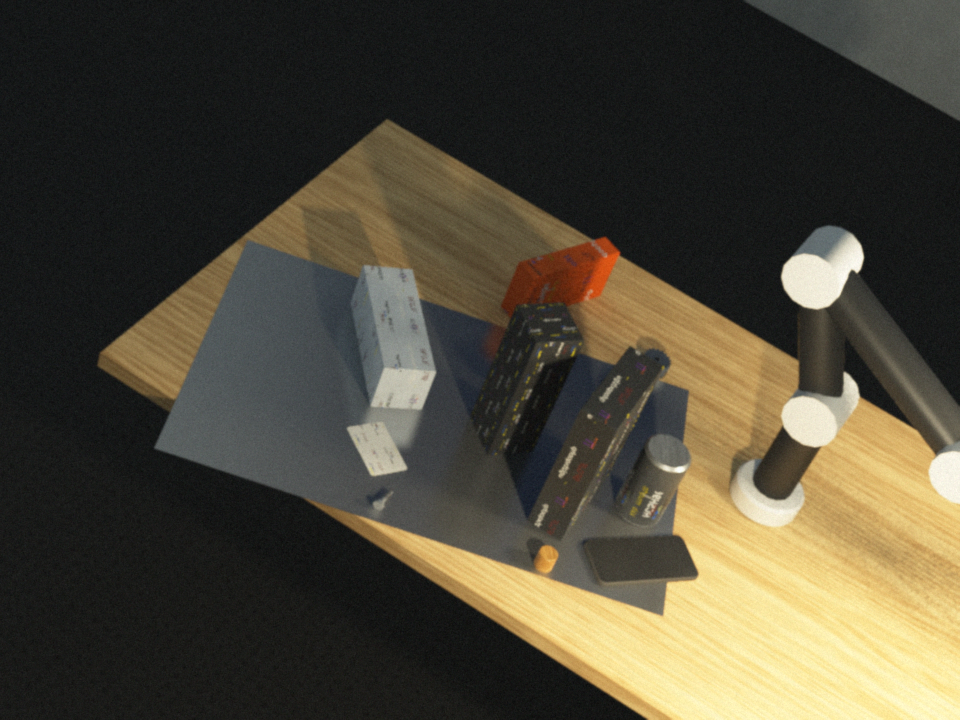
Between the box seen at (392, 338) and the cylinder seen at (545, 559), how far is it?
0.37 m
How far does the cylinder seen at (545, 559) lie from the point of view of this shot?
2.17 m
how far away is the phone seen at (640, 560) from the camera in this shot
2.24 m
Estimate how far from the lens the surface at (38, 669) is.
2.66 m
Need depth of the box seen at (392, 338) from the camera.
2.31 m
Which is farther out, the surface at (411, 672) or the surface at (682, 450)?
the surface at (411, 672)
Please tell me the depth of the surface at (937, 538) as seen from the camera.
2.45 m
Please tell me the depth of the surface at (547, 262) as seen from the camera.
2.49 m
